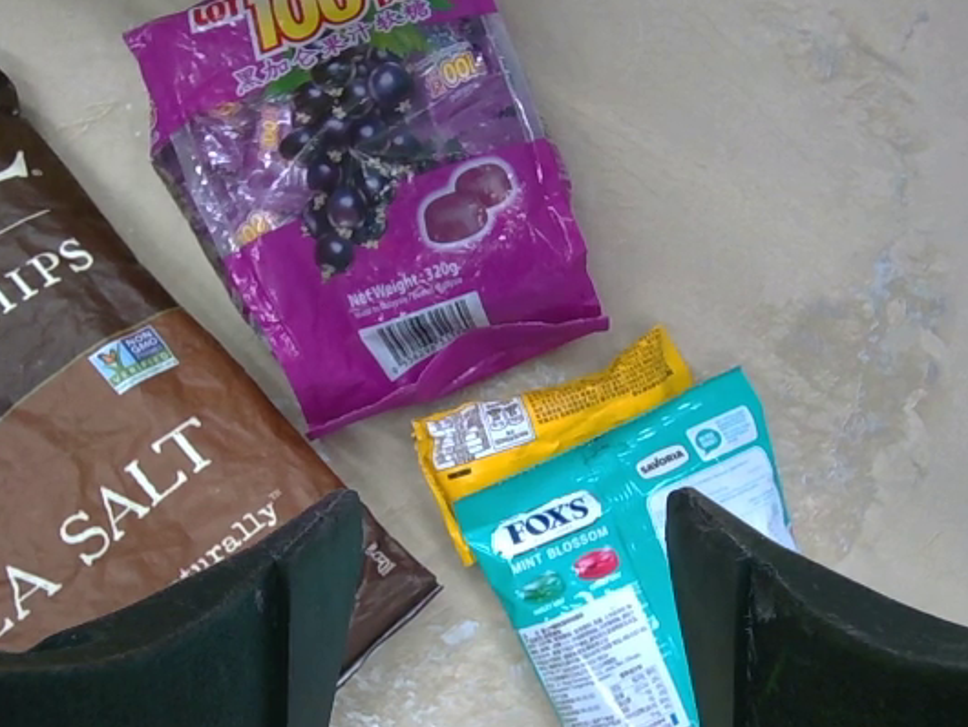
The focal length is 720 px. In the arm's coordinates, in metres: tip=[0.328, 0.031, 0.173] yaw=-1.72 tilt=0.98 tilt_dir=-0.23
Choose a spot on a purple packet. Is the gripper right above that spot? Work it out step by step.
Purple packet: at (353, 152)
Where the gripper would land: (472, 492)
Error right in the picture ≈ -0.044 m
Error up in the picture ≈ 0.119 m
Picture right, in the arm's axes = (cos(yaw), sin(yaw)) = (cos(-1.72), sin(-1.72)) = (-0.149, -0.989)
Picture up, in the arm's axes = (-sin(yaw), cos(yaw)) = (0.989, -0.149)
Move = error right * picture right + error up * picture up = -0.044 * (-0.149, -0.989) + 0.119 * (0.989, -0.149) = (0.124, 0.026) m
New position = tip + move = (0.328, 0.031) + (0.124, 0.026) = (0.452, 0.057) m
Distance to move = sqrt(0.124^2 + 0.026^2) = 0.127 m
Lined up (within 0.02 m)? 0.127 >= 0.02, so no
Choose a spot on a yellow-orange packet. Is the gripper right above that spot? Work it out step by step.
Yellow-orange packet: at (475, 444)
Where the gripper would land: (472, 492)
Error right in the picture ≈ 0.001 m
Error up in the picture ≈ 0.018 m
Picture right, in the arm's axes = (cos(yaw), sin(yaw)) = (cos(-1.72), sin(-1.72)) = (-0.149, -0.989)
Picture up, in the arm's axes = (-sin(yaw), cos(yaw)) = (0.989, -0.149)
Move = error right * picture right + error up * picture up = 0.001 * (-0.149, -0.989) + 0.018 * (0.989, -0.149) = (0.018, -0.004) m
New position = tip + move = (0.328, 0.031) + (0.018, -0.004) = (0.346, 0.027) m
Distance to move = sqrt(0.018^2 + (-0.004)^2) = 0.018 m
Lined up (within 0.02 m)? 0.018 < 0.02, so yes
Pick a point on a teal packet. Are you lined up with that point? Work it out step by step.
Teal packet: at (565, 536)
Where the gripper would land: (472, 492)
Error right in the picture ≈ 0.037 m
Error up in the picture ≈ -0.018 m
Picture right, in the arm's axes = (cos(yaw), sin(yaw)) = (cos(-1.72), sin(-1.72)) = (-0.149, -0.989)
Picture up, in the arm's axes = (-sin(yaw), cos(yaw)) = (0.989, -0.149)
Move = error right * picture right + error up * picture up = 0.037 * (-0.149, -0.989) + (-0.018) * (0.989, -0.149) = (-0.023, -0.034) m
New position = tip + move = (0.328, 0.031) + (-0.023, -0.034) = (0.305, -0.003) m
Distance to move = sqrt((-0.023)^2 + (-0.034)^2) = 0.041 m
Lined up (within 0.02 m)? 0.041 >= 0.02, so no
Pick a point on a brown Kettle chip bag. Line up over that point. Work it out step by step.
Brown Kettle chip bag: at (106, 457)
Where the gripper would land: (472, 492)
Error right in the picture ≈ -0.128 m
Error up in the picture ≈ 0.012 m
Picture right, in the arm's axes = (cos(yaw), sin(yaw)) = (cos(-1.72), sin(-1.72)) = (-0.149, -0.989)
Picture up, in the arm's axes = (-sin(yaw), cos(yaw)) = (0.989, -0.149)
Move = error right * picture right + error up * picture up = -0.128 * (-0.149, -0.989) + 0.012 * (0.989, -0.149) = (0.031, 0.125) m
New position = tip + move = (0.328, 0.031) + (0.031, 0.125) = (0.359, 0.156) m
Distance to move = sqrt(0.031^2 + 0.125^2) = 0.129 m
Already lined up (within 0.02 m)? 0.129 >= 0.02, so no
